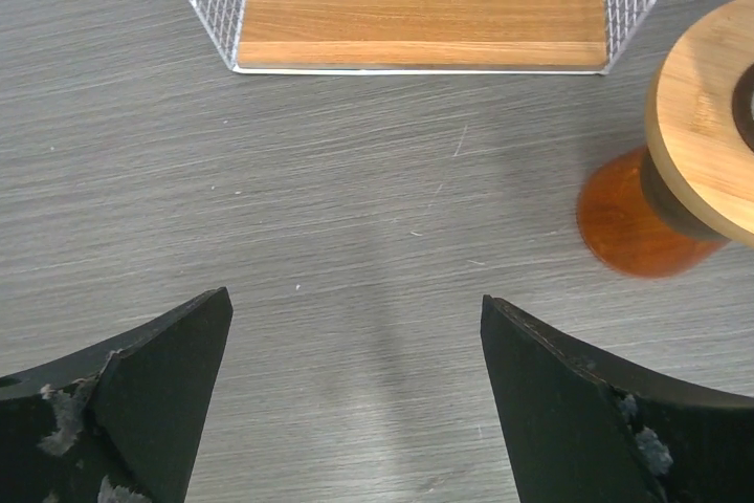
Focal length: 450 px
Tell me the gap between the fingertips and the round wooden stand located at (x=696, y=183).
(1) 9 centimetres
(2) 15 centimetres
(2)
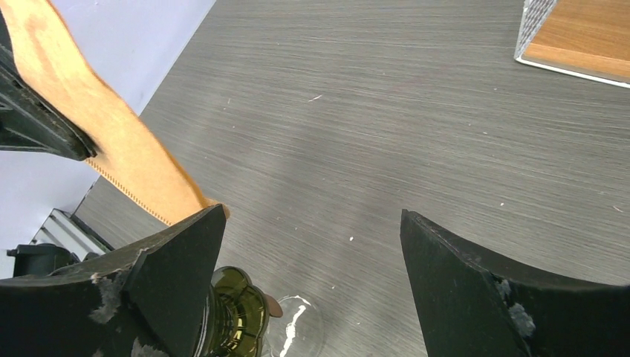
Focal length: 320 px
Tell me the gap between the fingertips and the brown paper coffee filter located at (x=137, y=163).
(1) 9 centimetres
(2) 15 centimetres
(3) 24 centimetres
(1)
